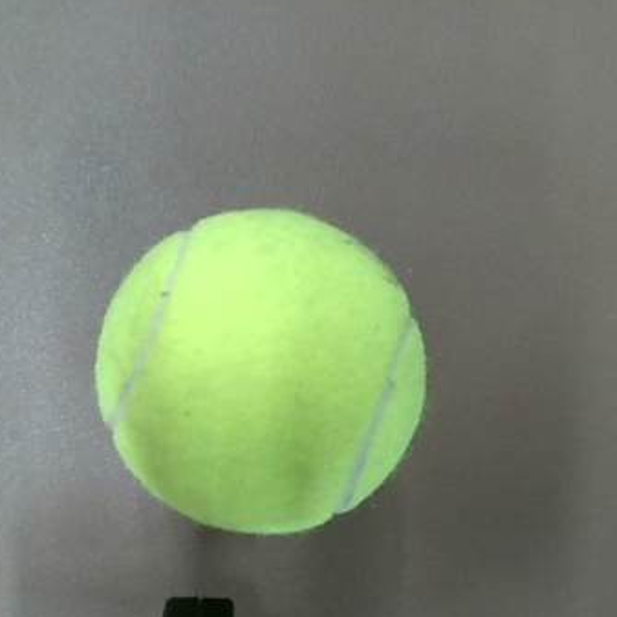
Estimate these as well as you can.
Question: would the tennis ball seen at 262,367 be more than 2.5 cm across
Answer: Yep.

